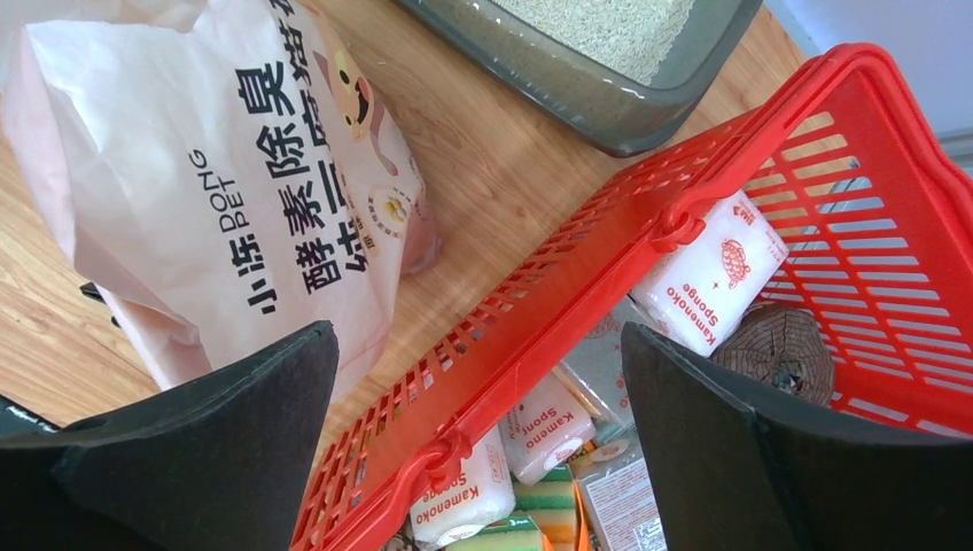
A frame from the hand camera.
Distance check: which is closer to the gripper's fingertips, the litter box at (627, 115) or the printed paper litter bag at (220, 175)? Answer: printed paper litter bag
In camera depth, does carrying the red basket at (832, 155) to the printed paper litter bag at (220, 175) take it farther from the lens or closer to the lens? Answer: closer
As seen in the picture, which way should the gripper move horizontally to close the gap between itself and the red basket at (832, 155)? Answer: right
